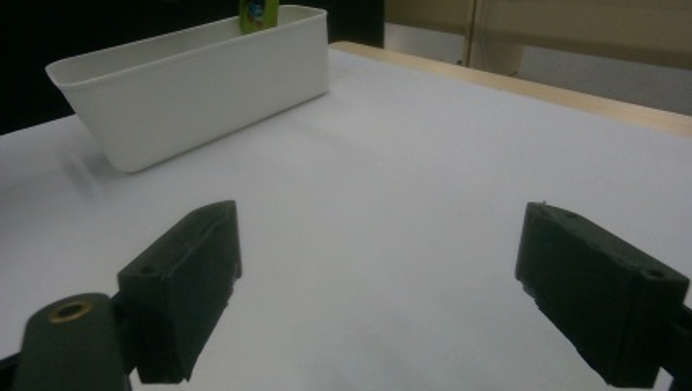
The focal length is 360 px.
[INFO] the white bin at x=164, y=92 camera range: 32 centimetres
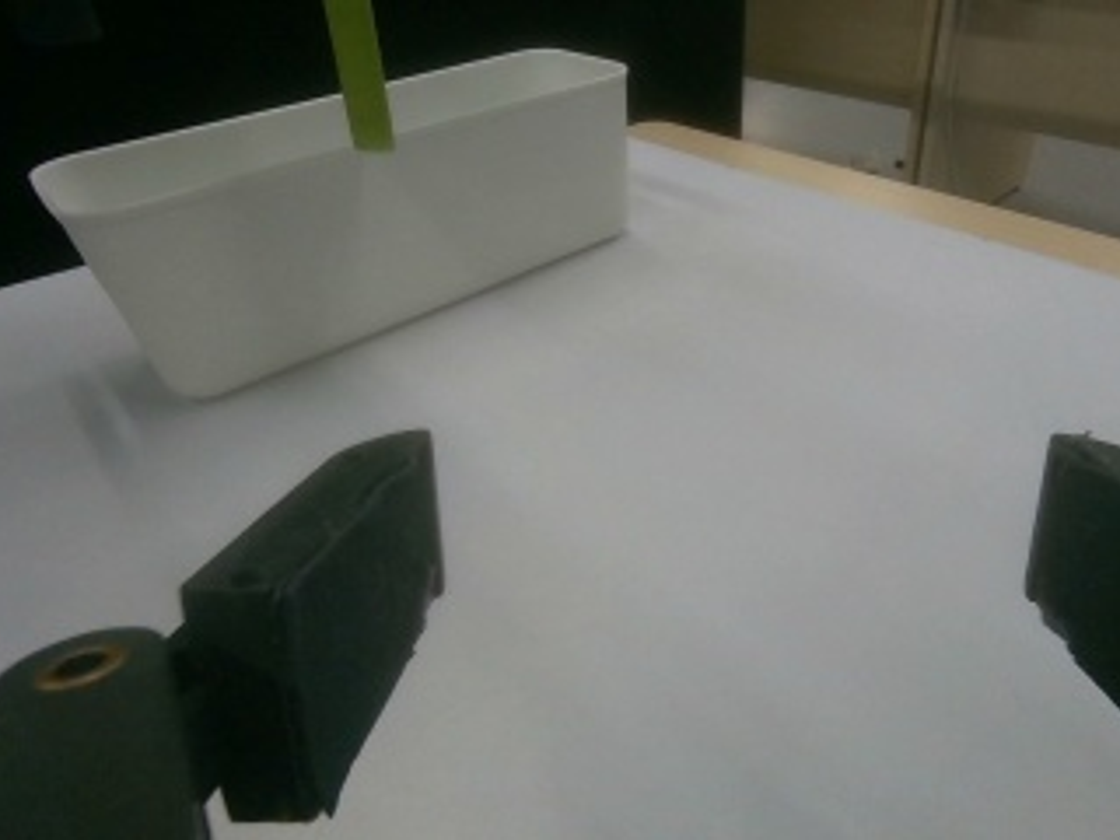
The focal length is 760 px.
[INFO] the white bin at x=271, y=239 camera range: 33 centimetres
